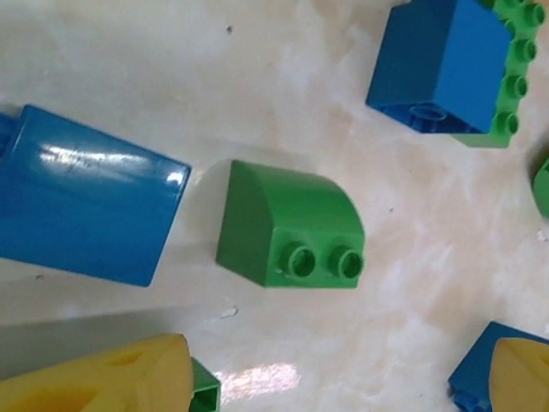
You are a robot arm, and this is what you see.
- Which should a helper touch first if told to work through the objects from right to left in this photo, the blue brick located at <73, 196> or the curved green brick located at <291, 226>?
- the curved green brick
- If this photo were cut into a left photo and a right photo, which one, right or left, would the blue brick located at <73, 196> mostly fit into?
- left
